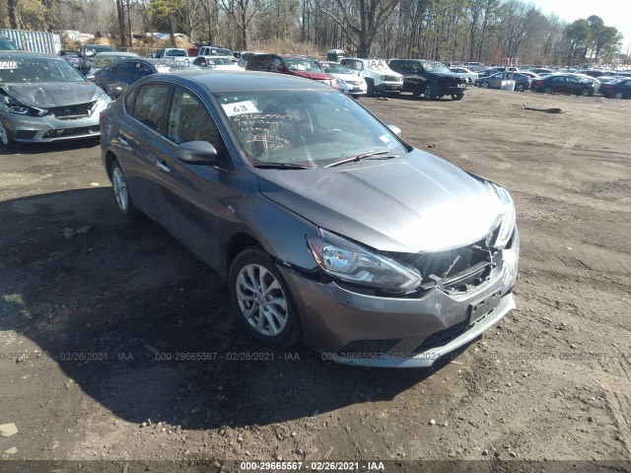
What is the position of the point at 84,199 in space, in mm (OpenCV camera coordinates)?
(-3171, -507, 6246)

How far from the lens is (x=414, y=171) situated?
3.51 meters

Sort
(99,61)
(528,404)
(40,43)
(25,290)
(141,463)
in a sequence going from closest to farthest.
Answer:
(141,463)
(528,404)
(25,290)
(99,61)
(40,43)

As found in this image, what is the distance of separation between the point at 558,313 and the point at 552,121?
49.7ft

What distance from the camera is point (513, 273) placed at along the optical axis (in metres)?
3.15

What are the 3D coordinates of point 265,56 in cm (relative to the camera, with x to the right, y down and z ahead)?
(-220, -794, 2011)

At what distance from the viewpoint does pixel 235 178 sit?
129 inches

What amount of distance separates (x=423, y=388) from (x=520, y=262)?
242cm

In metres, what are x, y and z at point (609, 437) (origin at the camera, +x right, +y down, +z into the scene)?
(1.67, 1.14, 2.58)

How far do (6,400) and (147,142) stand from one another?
2523mm

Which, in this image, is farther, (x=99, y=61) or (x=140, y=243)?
(x=99, y=61)

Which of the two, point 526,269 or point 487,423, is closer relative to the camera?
point 487,423

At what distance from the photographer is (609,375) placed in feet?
10.1

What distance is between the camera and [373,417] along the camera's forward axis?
2697 millimetres

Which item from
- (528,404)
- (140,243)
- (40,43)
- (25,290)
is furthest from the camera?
(40,43)

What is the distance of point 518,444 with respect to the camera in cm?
253

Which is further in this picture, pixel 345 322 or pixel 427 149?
pixel 427 149

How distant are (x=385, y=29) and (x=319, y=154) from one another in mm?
73788

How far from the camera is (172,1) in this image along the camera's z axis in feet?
174

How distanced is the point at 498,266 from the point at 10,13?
42469 millimetres

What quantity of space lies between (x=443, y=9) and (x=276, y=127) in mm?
68968

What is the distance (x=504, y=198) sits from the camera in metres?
3.58

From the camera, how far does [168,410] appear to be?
8.88 feet
